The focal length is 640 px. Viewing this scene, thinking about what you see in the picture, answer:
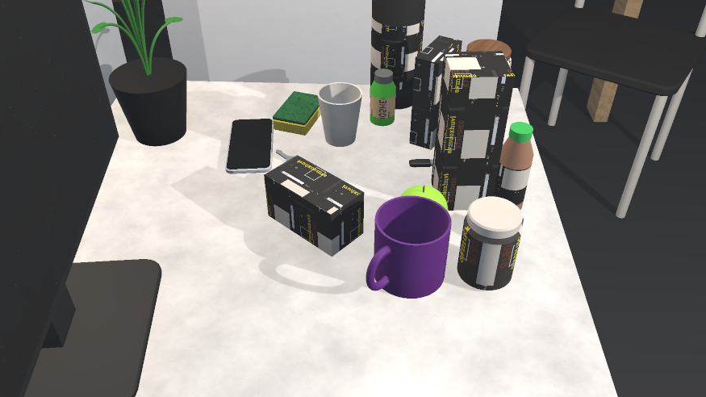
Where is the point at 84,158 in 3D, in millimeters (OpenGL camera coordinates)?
(-330, 49, -780)

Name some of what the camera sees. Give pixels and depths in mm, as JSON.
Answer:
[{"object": "box", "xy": [315, 204], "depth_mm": 807}, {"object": "jar", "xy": [490, 243], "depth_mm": 737}, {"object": "mug", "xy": [407, 260], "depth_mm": 742}, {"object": "cup", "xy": [340, 114], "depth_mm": 990}]

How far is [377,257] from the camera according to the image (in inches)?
28.74

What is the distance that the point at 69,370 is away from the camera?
68.7cm

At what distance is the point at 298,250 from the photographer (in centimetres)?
84.8

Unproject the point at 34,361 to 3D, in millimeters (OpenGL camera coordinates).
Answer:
(-309, -157, -615)

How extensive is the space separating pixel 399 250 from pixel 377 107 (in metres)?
0.393

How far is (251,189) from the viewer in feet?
3.118

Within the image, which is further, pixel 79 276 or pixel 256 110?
pixel 256 110

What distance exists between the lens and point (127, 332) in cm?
72.8

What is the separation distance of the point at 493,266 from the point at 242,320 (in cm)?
30.5

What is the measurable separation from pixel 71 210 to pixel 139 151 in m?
0.311

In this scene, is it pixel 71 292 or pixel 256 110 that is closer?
pixel 71 292

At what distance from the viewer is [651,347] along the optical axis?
1.599 meters

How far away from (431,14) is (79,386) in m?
1.091

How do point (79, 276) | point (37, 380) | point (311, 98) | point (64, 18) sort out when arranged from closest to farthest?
point (37, 380), point (64, 18), point (79, 276), point (311, 98)

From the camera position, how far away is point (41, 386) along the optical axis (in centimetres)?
67.2

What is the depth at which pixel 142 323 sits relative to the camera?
738 millimetres
